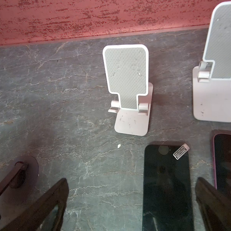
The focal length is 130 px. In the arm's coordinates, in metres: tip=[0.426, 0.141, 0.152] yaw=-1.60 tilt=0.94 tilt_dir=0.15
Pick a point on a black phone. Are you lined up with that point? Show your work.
Black phone: at (165, 190)
Going straight down, the gripper lands at: (147, 182)
Offset right in the image ≈ 0.026 m
Offset up in the image ≈ -0.011 m
Image right, in the arm's axes = (cos(yaw), sin(yaw)) = (cos(-1.60), sin(-1.60)) = (-0.029, -1.000)
Image up, in the arm's axes = (-sin(yaw), cos(yaw)) = (1.000, -0.029)
Move = offset right · image right + offset up · image up = 0.026 · (-0.029, -1.000) + (-0.011) · (1.000, -0.029) = (-0.012, -0.026) m
Goal = tip + move = (0.426, 0.141) + (-0.012, -0.026) = (0.414, 0.115) m
Distance to move = √((-0.012)² + (-0.026)²) = 0.029 m
Lined up (within 0.02 m)? 0.029 ≥ 0.02, so no
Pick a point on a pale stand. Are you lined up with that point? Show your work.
Pale stand: at (127, 80)
Going straight down, the gripper lands at: (147, 182)
Offset right in the image ≈ -0.013 m
Offset up in the image ≈ 0.132 m
Image right, in the arm's axes = (cos(yaw), sin(yaw)) = (cos(-1.60), sin(-1.60)) = (-0.029, -1.000)
Image up, in the arm's axes = (-sin(yaw), cos(yaw)) = (1.000, -0.029)
Move = offset right · image right + offset up · image up = -0.013 · (-0.029, -1.000) + 0.132 · (1.000, -0.029) = (0.132, 0.009) m
Goal = tip + move = (0.426, 0.141) + (0.132, 0.009) = (0.558, 0.150) m
Distance to move = √(0.132² + 0.009²) = 0.132 m
Lined up (within 0.02 m)? 0.132 ≥ 0.02, so no
